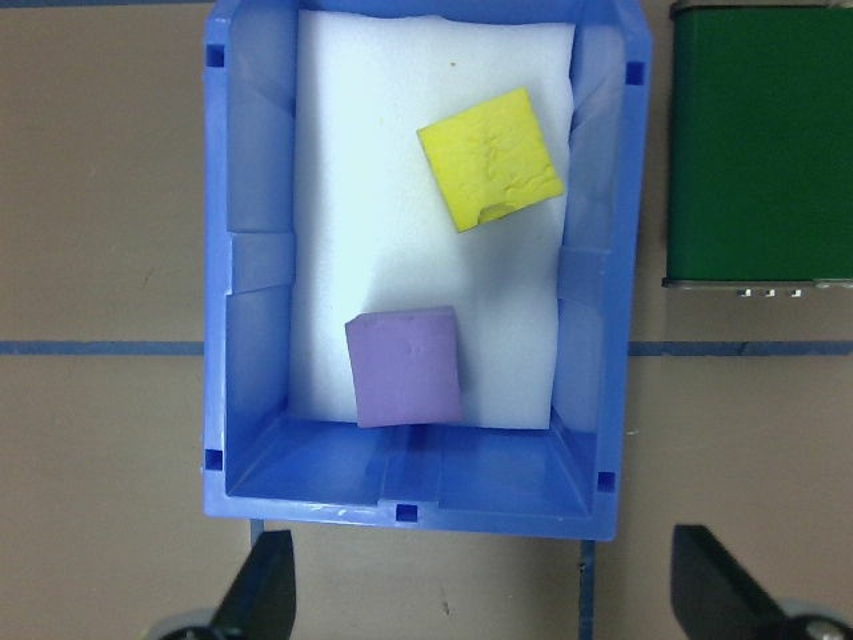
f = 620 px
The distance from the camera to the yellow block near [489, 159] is 33 cm.
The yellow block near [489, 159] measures 6 cm across.
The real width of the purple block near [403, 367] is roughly 6 cm.
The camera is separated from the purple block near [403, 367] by 34 cm.
